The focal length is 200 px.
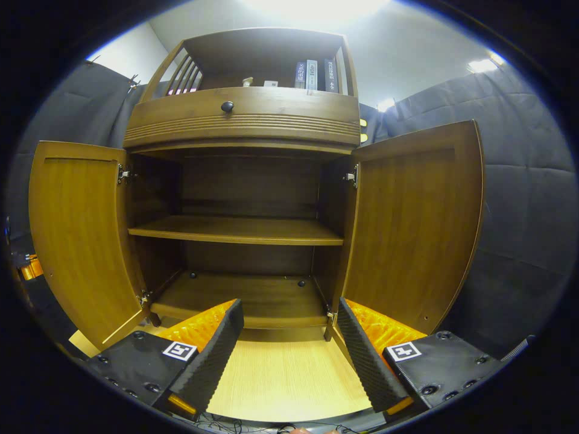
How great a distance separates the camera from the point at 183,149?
1.040 ft

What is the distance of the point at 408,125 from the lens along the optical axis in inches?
34.12

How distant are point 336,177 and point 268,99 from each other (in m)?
0.244

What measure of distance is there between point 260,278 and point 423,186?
1.903 ft

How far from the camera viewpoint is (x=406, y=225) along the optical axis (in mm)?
202

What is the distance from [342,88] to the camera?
0.372m

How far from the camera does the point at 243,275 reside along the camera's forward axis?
626 mm

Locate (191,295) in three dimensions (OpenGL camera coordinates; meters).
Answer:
(-0.286, -0.255, -0.466)

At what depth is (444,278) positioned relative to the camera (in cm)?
13.4

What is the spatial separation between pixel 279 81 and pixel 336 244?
56.2cm

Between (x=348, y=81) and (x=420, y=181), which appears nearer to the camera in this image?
(x=420, y=181)

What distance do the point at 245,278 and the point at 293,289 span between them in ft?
0.569

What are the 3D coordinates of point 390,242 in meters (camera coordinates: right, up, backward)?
(0.135, -0.038, -0.231)

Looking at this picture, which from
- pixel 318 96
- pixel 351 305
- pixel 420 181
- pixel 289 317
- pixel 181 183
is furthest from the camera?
pixel 181 183

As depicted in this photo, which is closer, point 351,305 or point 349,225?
point 351,305

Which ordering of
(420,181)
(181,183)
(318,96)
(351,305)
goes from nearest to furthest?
(351,305) < (420,181) < (318,96) < (181,183)

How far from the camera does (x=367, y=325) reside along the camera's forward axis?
99 mm

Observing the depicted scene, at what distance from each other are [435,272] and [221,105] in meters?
0.428

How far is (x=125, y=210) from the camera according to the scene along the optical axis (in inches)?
12.72

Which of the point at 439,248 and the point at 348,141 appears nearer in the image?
the point at 439,248

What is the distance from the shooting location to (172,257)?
54.1 centimetres

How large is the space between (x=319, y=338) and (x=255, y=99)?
642 millimetres

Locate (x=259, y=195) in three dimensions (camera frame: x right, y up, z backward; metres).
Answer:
(-0.095, 0.076, -0.596)
